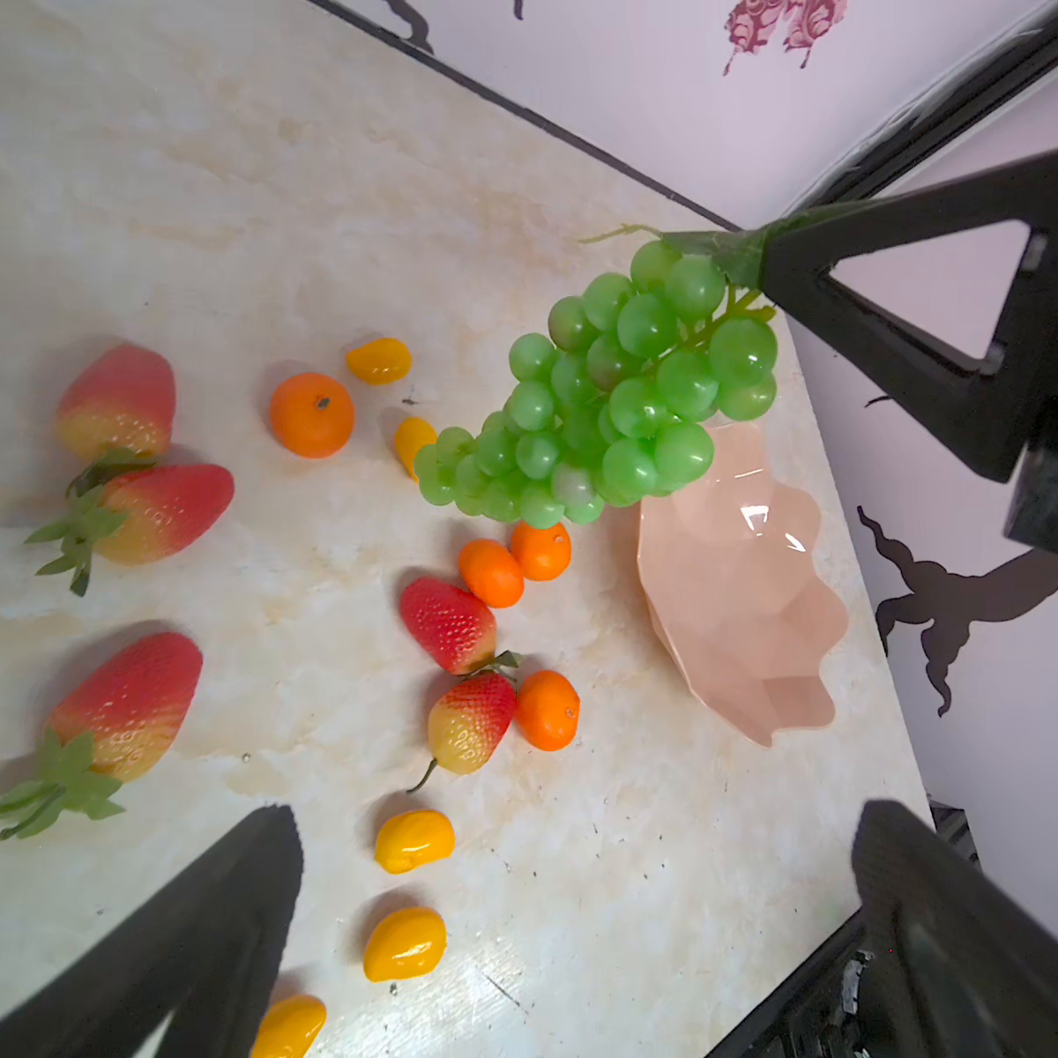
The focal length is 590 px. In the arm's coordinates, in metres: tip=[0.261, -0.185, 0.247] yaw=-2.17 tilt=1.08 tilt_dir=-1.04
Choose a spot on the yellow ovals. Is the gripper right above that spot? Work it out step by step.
Yellow ovals: pixel (413, 838)
Spot straight below the gripper: (242, 827)
Gap right in the picture: about 0.073 m
Gap up in the picture: about -0.006 m
Picture right, in the arm's axes = (cos(yaw), sin(yaw)) = (cos(-2.17), sin(-2.17)) = (-0.564, -0.826)
Picture up, in the arm's axes = (-sin(yaw), cos(yaw)) = (0.826, -0.564)
Move = gap right * picture right + gap up * picture up = 0.073 * (-0.564, -0.826) + (-0.006) * (0.826, -0.564) = (-0.046, -0.057) m
Goal = tip + move = (0.261, -0.185) + (-0.046, -0.057) = (0.215, -0.242) m
Distance to move = sqrt((-0.046)^2 + (-0.057)^2) = 0.073 m
Lined up (within 0.02 m)? 0.073 >= 0.02, so no
